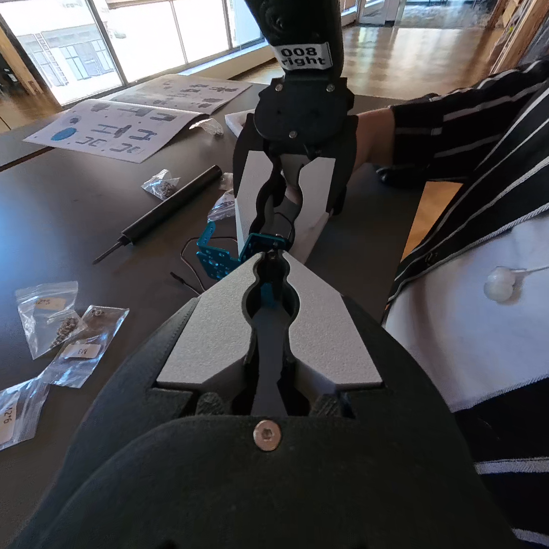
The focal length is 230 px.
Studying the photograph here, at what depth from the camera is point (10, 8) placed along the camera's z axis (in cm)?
213.3

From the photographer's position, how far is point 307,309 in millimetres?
89

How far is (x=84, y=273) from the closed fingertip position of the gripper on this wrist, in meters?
0.20

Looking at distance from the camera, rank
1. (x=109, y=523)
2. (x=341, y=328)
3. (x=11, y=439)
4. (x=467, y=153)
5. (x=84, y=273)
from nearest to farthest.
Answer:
(x=109, y=523)
(x=341, y=328)
(x=11, y=439)
(x=84, y=273)
(x=467, y=153)

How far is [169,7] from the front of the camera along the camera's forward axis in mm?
3241

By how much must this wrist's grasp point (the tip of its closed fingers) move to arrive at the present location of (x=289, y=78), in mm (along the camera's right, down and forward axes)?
(12, -137, 26)

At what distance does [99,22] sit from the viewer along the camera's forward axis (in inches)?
105.59

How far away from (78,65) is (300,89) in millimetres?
4113

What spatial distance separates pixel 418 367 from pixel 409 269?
0.20 metres

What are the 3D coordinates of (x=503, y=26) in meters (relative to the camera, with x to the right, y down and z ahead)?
(4.406, -4.757, 4.423)

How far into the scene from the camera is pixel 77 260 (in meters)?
0.24

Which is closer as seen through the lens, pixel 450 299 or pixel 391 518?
pixel 391 518

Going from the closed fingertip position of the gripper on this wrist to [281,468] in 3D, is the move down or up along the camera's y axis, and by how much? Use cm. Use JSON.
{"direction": "down", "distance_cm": 5.2}

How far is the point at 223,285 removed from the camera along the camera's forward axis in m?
0.10

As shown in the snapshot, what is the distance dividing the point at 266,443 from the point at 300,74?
0.748ft

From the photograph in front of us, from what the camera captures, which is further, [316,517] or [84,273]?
[84,273]

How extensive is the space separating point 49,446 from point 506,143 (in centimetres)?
38.5

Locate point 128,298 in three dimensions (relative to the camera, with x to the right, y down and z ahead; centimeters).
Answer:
(-13.1, 2.2, 20.6)

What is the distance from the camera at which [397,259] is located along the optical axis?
0.22 metres

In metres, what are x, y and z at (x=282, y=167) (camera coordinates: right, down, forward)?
(0.007, -0.095, 0.204)

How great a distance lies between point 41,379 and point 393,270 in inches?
11.52

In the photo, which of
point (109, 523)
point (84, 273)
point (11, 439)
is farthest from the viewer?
point (84, 273)

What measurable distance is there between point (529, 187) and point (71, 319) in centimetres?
34.2

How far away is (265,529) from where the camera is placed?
3.8 centimetres

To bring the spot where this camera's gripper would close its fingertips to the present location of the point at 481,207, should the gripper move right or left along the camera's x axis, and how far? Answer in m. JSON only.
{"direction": "right", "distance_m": 0.159}

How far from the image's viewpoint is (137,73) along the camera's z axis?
3.22 meters
